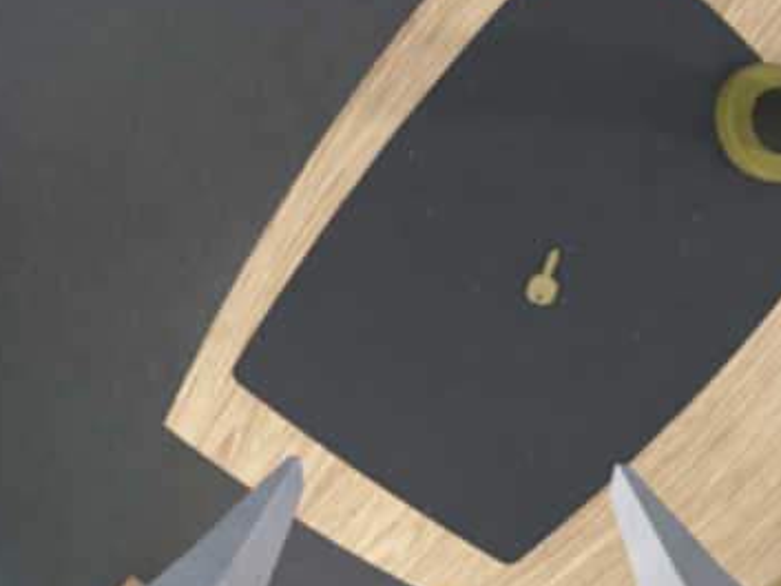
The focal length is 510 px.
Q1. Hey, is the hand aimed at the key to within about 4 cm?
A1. no

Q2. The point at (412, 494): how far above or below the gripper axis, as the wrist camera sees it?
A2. down: 18.3 cm

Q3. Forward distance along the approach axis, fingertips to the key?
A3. 23.3 cm

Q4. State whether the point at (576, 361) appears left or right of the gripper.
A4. right

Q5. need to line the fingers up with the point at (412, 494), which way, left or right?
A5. left

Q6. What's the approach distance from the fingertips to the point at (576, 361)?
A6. 23.6 cm

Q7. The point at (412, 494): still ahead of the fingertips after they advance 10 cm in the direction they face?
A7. yes

